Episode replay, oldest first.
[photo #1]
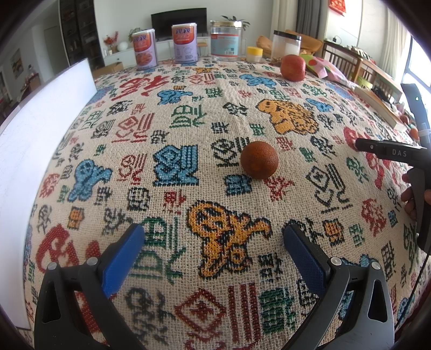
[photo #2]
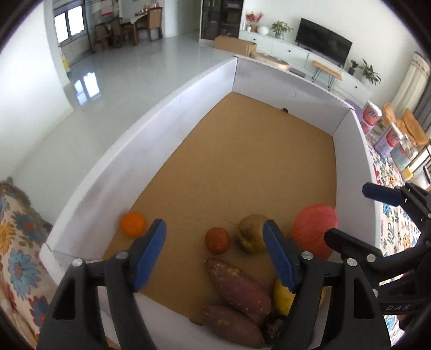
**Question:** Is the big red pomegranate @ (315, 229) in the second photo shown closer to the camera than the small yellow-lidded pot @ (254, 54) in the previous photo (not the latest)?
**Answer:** Yes

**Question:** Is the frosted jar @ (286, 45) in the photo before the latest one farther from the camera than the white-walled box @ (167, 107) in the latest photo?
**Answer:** Yes

